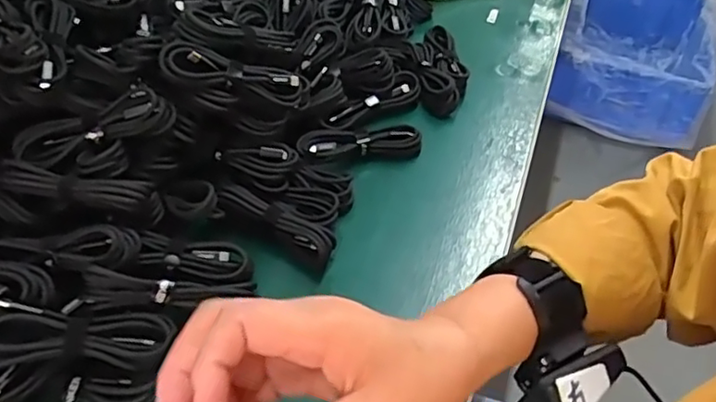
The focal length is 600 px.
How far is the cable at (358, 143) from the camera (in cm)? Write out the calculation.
Edge pixels: (296, 143), (421, 142)
True size: about 11.5 cm
Size in the image = sqrt((421 - 296)^2 + (143 - 142)^2) = 125 px
Distance from the camera = focal length * true size / size in the image = 600 * 11.5 / 125 = 55.2 cm
